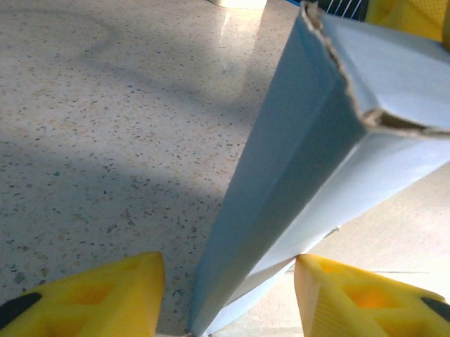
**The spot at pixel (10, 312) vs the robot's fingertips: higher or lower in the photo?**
lower

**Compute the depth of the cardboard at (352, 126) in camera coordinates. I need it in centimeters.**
about 3.6 centimetres

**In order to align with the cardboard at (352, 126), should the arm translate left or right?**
right

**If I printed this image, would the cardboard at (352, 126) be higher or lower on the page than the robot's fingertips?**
higher

